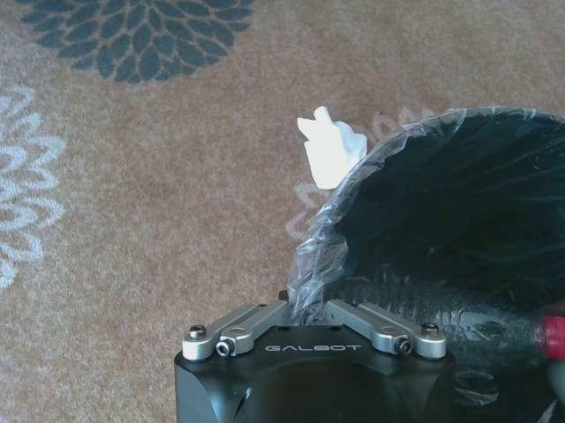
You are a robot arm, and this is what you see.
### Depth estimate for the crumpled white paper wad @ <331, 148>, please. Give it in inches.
around 19.0 in

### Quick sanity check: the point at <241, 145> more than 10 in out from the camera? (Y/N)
Y

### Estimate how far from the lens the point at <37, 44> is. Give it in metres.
around 0.527 m

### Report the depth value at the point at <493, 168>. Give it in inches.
around 9.0 in

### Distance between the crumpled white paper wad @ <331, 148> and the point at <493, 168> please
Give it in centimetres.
around 27.3 cm

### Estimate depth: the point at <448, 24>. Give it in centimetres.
around 63.3 cm

